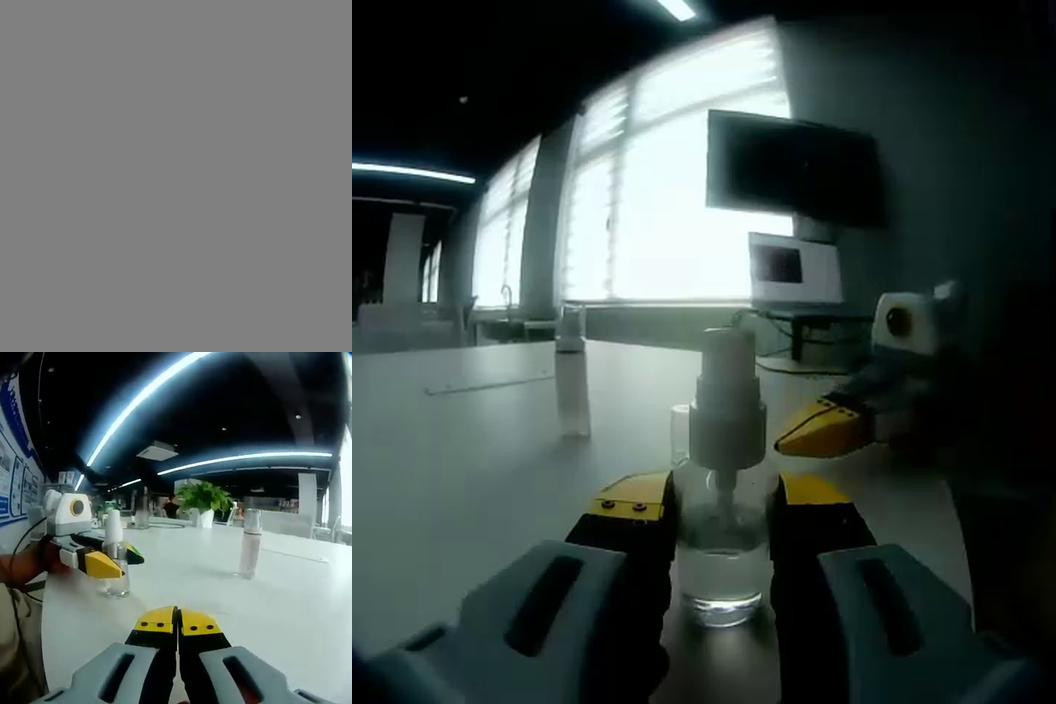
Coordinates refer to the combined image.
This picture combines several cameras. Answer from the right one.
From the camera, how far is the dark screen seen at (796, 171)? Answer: 0.841 m
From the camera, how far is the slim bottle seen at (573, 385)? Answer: 0.261 m
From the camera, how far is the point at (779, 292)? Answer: 0.931 m
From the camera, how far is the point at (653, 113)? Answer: 1.599 m
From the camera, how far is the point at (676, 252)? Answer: 1.578 m
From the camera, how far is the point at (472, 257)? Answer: 3.321 m
